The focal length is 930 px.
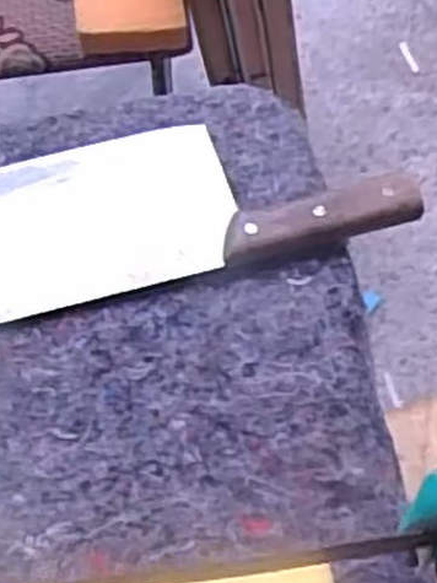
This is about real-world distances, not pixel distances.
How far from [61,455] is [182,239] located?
0.473ft

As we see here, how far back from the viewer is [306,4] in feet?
4.835

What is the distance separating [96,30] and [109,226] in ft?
1.185

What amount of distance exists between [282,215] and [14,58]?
1.486 feet

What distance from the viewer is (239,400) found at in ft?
1.665

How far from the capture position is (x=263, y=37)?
98.5 centimetres

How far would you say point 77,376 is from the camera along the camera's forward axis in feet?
1.670

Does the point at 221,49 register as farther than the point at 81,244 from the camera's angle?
Yes

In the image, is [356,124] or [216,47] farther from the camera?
[356,124]

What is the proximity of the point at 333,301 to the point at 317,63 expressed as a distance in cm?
95.5

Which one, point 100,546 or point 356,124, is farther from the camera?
point 356,124

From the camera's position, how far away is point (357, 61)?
1430mm

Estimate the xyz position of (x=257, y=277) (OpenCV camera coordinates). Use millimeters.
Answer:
(22, -8, 542)

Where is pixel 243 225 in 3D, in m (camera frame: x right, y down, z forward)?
(0.014, -0.038, 0.541)

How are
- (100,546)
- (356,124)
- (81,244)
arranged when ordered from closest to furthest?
(100,546) → (81,244) → (356,124)

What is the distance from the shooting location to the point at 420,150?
136.1 centimetres

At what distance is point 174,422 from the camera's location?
49.9 cm

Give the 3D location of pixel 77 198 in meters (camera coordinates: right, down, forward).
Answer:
(-0.086, -0.057, 0.562)

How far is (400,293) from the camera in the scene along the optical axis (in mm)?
1262

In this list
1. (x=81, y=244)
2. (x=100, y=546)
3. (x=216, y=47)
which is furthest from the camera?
(x=216, y=47)

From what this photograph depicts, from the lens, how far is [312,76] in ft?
4.618

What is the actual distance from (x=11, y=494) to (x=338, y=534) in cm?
16.9

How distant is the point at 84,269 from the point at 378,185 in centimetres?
18.0
